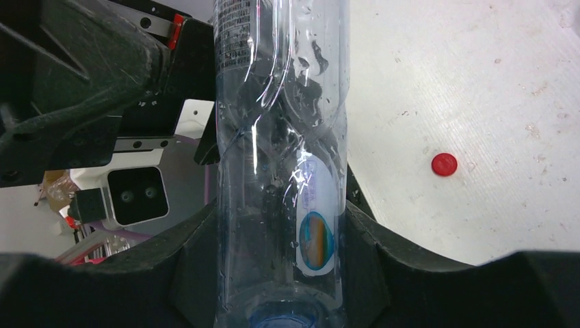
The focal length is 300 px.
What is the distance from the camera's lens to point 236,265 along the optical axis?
0.340 feet

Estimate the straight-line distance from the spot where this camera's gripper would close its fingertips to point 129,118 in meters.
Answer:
0.120

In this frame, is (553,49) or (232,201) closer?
(232,201)

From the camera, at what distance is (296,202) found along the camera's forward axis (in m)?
0.100

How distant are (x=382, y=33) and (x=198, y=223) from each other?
459 millimetres

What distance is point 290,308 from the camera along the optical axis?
9.7 centimetres

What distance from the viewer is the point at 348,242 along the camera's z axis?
112 mm

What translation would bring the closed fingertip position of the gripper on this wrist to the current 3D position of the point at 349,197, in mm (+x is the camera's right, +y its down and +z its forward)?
(98, 34, 313)

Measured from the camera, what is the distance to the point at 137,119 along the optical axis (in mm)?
198

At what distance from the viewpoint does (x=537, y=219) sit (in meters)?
0.354

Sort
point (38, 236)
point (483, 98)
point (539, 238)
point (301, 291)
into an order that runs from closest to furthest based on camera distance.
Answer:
point (301, 291)
point (539, 238)
point (483, 98)
point (38, 236)

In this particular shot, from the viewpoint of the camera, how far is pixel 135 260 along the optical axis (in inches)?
2.66

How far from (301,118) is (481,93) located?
1.288 feet

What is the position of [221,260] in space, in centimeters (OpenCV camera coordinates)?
(-2.7, 4.0, 12.1)

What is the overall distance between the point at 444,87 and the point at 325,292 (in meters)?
0.405

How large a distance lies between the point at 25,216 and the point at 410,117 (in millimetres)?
2525

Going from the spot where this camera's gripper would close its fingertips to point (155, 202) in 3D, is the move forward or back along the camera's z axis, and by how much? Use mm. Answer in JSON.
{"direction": "forward", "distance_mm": 83}

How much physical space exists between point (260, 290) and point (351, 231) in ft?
0.123

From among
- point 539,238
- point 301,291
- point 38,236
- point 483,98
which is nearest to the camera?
point 301,291

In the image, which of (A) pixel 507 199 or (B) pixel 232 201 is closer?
(B) pixel 232 201

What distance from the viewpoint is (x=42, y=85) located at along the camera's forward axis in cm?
12.4

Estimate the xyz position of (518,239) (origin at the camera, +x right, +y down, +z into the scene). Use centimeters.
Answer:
(28.4, 9.4, 36.1)

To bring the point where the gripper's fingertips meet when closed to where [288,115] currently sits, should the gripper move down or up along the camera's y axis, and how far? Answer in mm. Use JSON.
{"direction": "up", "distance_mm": 35}

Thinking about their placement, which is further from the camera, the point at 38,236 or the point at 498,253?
the point at 38,236

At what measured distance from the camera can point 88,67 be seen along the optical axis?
10.3cm

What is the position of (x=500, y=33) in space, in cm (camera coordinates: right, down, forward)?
(28.2, -17.3, 38.8)

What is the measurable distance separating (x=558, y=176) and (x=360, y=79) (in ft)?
0.925
